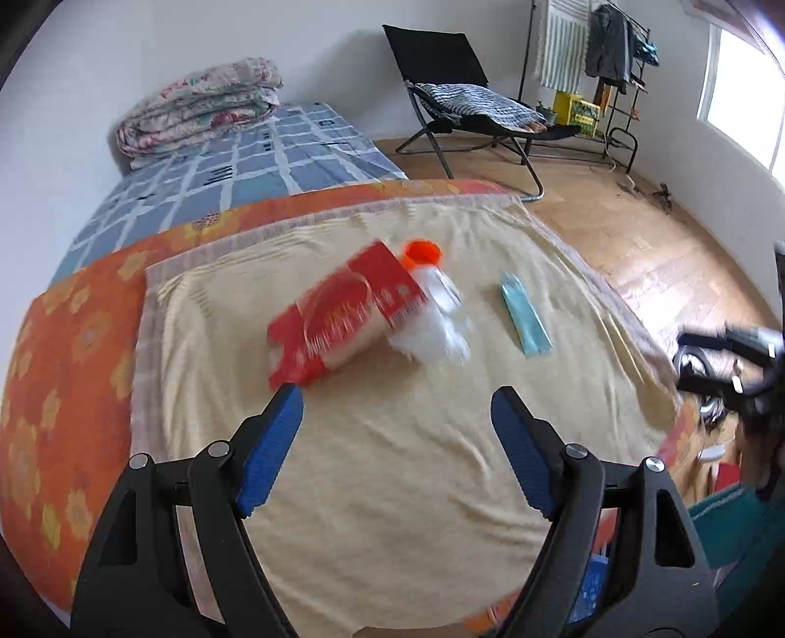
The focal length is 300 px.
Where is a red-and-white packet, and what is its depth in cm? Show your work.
Location: (369, 295)
Opposite edges: (271, 370), (405, 269)
Size in the image = sqrt((405 - 271)^2 + (370 - 269)^2) = 168 px
Physical size ≈ 14.4 cm
Distance = focal length * physical size / size in the image = 300 * 14.4 / 168 = 25.7 cm
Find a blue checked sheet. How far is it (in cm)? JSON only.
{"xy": [303, 151], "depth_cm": 72.2}
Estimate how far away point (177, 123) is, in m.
0.80
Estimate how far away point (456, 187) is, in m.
0.57
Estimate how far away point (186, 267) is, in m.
0.34
